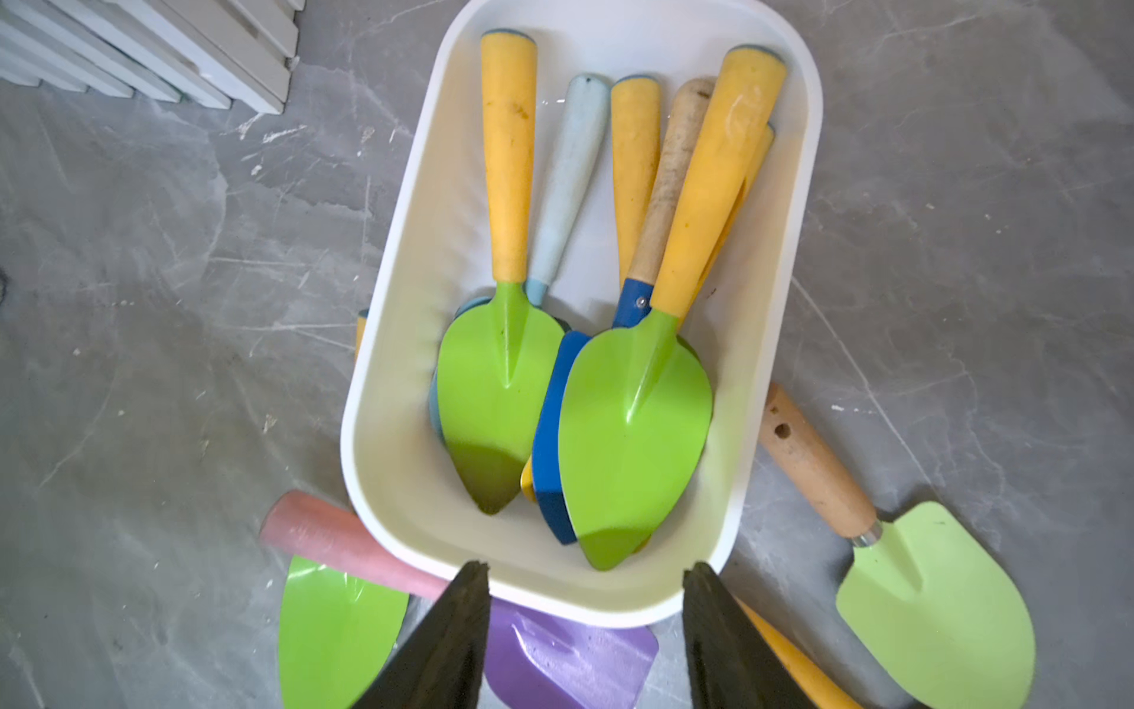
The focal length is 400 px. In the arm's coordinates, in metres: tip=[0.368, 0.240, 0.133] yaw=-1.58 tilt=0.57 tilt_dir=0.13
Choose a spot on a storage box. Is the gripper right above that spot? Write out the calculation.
Storage box: pixel (411, 294)
Spot straight below the gripper: (593, 495)
Offset right in the picture ≈ -0.086 m
Offset up in the picture ≈ 0.086 m
Picture right, in the arm's axes = (cos(yaw), sin(yaw)) = (cos(-1.58), sin(-1.58)) = (-0.009, -1.000)
Picture up, in the arm's axes = (-sin(yaw), cos(yaw)) = (1.000, -0.009)
Move = offset right × picture right + offset up × picture up = -0.086 × (-0.009, -1.000) + 0.086 × (1.000, -0.009) = (0.087, 0.085) m
New position = tip + move = (0.368, 0.240) + (0.087, 0.085) = (0.455, 0.325) m
Length of the move = √(0.087² + 0.085²) = 0.122 m
Lined up (within 0.02 m)? 0.122 ≥ 0.02, so no
